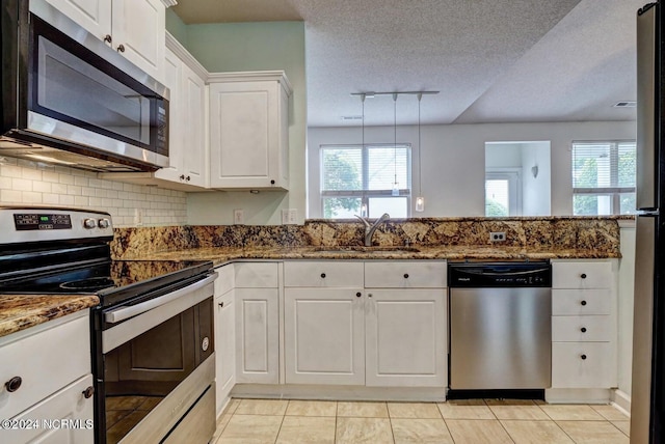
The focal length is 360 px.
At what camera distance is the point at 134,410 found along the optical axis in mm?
1101

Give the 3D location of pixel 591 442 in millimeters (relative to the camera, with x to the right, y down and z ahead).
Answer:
(1259, 1072, 1736)

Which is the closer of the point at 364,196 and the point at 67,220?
the point at 67,220

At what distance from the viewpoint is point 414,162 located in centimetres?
593

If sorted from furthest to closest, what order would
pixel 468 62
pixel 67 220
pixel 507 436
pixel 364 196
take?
1. pixel 364 196
2. pixel 468 62
3. pixel 507 436
4. pixel 67 220

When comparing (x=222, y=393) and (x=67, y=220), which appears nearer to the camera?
(x=67, y=220)

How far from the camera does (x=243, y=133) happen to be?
95.5 inches

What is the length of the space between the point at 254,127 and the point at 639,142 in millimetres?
2027

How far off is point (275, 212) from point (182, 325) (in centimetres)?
138

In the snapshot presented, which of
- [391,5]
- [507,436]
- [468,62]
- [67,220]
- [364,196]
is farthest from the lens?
[364,196]

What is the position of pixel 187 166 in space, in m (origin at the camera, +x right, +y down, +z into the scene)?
(-0.88, -0.34, 2.17)

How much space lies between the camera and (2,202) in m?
1.30

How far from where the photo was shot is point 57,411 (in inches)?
33.1

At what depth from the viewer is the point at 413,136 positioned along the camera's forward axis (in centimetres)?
592

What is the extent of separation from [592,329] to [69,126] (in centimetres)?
266

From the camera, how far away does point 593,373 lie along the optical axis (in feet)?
6.72

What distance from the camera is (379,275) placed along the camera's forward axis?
207 cm

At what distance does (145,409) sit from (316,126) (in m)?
5.24

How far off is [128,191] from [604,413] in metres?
2.96

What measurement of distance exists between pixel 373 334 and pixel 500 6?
7.51 ft

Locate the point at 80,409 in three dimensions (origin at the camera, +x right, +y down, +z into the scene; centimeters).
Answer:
(-64, 48, 91)

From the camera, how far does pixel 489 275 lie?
202 centimetres
